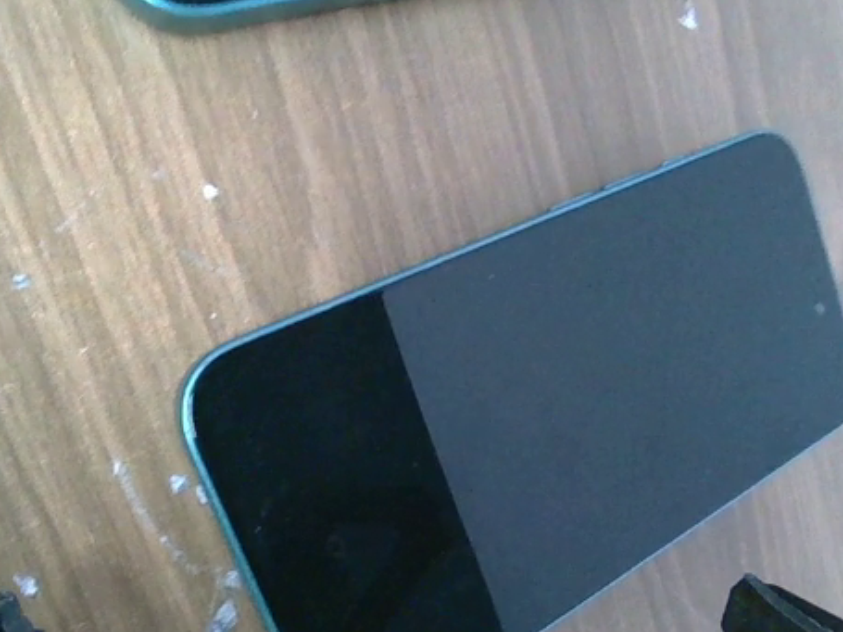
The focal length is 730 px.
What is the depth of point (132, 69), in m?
0.111
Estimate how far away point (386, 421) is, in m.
0.123
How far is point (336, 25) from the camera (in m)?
0.125
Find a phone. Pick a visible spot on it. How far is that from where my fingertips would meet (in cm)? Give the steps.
Where the fingertips would meet: at (382, 630), depth ~ 9.6 cm
Phone: at (456, 447), depth ~ 12.8 cm
Forward = object depth - fingertip depth = 12.8 - 9.6 = 3.2 cm
Right of the fingertips ~ 1.3 cm
Down from the fingertips ~ -2.1 cm
Straight-line distance = sqrt(forward**2 + right**2 + down**2) = sqrt(3.2**2 + 1.3**2 + (-2.1)**2) = 4.0 cm
